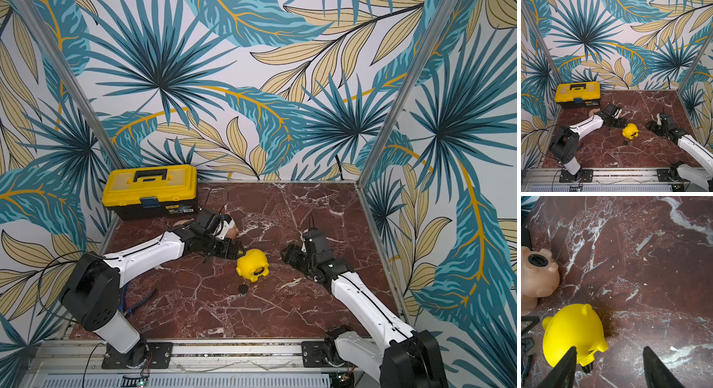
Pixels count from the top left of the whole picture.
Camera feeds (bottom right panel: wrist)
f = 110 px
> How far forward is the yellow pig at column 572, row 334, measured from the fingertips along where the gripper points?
58 millimetres
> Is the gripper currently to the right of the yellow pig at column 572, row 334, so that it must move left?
yep
